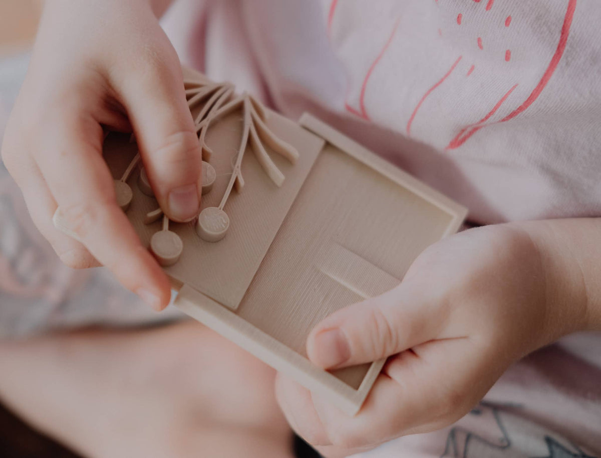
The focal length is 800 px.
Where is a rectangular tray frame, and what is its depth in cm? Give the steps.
Pixel: (274, 346)
Edges: (267, 363), (392, 166)
Span in the image = √((392 − 267)² + (363 − 166)²) = 233 px
True span ≈ 7.5 cm
Distance = focal length × true span / span in the image = 800 × 7.5 / 233 = 25.8 cm
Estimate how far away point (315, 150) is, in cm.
29.8
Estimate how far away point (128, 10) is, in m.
0.278
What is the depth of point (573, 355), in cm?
34.2
